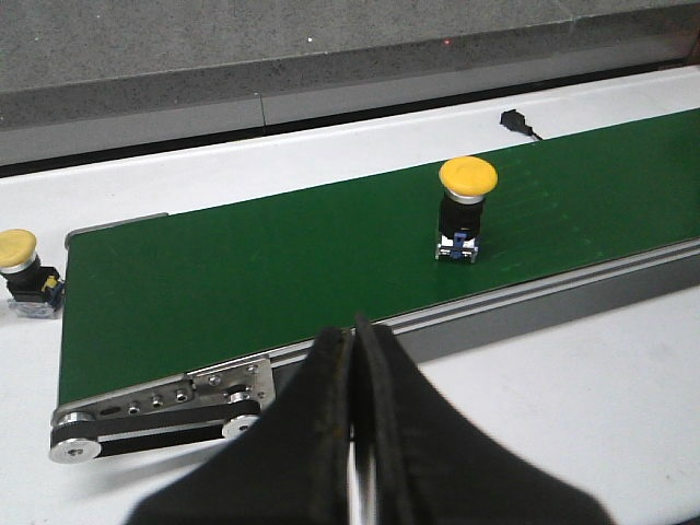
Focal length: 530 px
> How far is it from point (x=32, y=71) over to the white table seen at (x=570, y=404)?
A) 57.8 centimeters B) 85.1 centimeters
A) 57.8 centimeters
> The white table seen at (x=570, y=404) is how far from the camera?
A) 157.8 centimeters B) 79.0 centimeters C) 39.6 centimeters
C) 39.6 centimeters
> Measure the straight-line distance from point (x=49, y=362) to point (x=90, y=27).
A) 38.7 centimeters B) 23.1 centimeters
A) 38.7 centimeters
